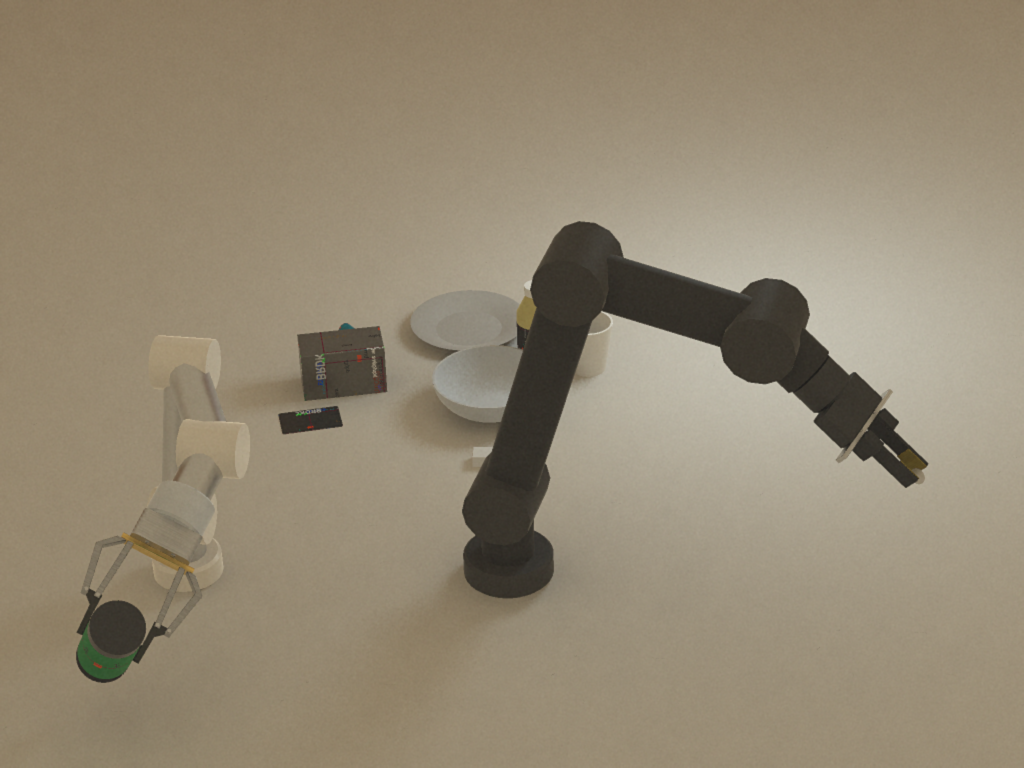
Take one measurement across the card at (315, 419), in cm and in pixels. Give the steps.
Actual span ≈ 8.6 cm
Edge pixels: (280, 424), (340, 416)
Span in pixels = √((340 - 280)² + (424 - 416)²) = 61 px
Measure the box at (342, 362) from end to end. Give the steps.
Actual span ≈ 12.1 cm
Edge pixels: (300, 367), (384, 358)
Span in pixels = √((384 - 300)² + (367 - 358)²) = 84 px
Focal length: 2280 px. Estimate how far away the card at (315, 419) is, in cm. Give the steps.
Distance from the camera = focal length · actual span / span in pixels = 2280 · 8.6 / 61 = 321.4 cm
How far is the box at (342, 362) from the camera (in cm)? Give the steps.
Distance from the camera = focal length · actual span / span in pixels = 2280 · 12.1 / 84 = 328.4 cm
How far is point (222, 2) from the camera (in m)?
4.478
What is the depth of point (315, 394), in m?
3.257
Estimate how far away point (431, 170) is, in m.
3.853
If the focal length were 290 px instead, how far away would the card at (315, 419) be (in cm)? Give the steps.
Distance from the camera = focal length · actual span / span in pixels = 290 · 8.6 / 61 = 40.9 cm
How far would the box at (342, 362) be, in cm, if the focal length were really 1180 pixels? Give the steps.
Distance from the camera = focal length · actual span / span in pixels = 1180 · 12.1 / 84 = 170.0 cm
